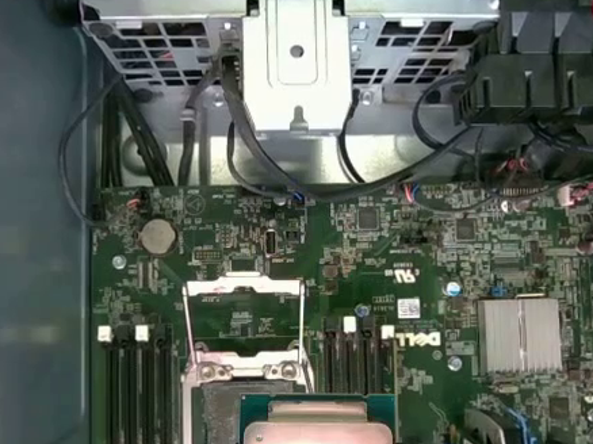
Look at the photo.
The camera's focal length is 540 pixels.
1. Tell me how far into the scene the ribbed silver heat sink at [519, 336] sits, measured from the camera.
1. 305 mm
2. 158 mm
1
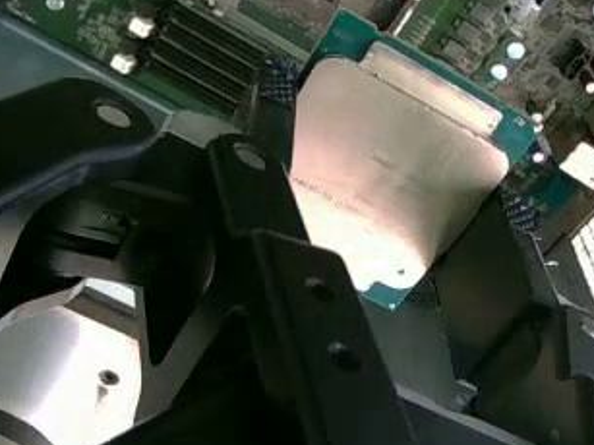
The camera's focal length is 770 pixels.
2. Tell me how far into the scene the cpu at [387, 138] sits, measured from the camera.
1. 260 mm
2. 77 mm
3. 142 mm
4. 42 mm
3
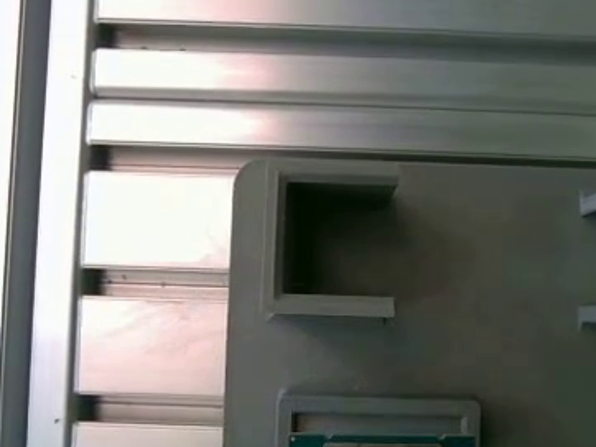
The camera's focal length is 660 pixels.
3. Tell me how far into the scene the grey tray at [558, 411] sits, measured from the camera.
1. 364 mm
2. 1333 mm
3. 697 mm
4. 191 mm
4
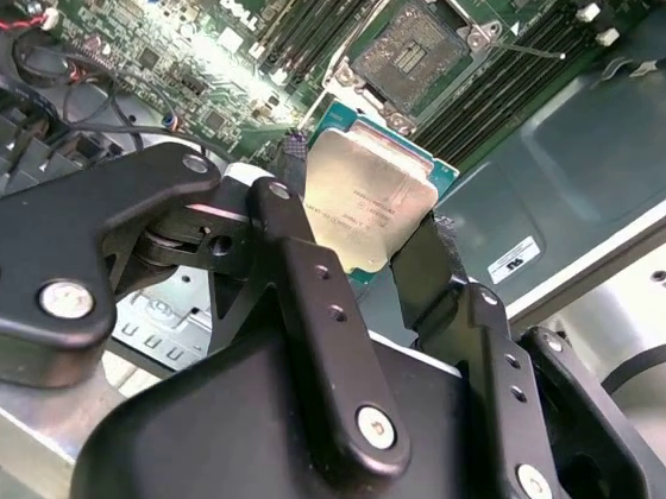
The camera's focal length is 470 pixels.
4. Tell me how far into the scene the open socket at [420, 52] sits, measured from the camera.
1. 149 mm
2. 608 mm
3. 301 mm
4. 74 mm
3
